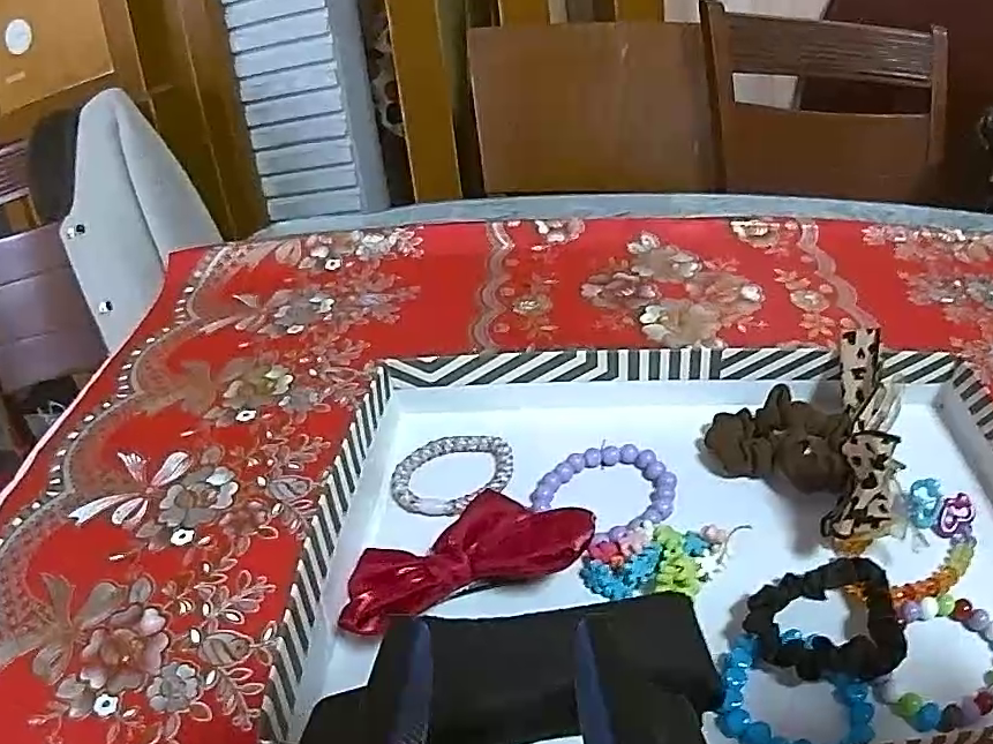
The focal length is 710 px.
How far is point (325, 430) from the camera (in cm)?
40.3
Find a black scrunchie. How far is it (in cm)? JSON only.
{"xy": [873, 655], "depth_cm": 23.1}
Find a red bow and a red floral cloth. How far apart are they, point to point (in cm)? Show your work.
Red bow: at (495, 541), depth ≈ 29.3 cm
Red floral cloth: at (91, 655), depth ≈ 28.5 cm
Offset across the image ≈ 20.1 cm
Depth offset = 29.3 − 28.5 = 0.8 cm
Distance = √(offset across the image² + depth offset²) = √(20.1² + 0.8²) = 20.1 cm
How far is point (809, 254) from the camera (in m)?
0.525
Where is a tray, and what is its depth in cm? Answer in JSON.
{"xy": [553, 405], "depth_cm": 38.7}
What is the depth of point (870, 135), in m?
0.861
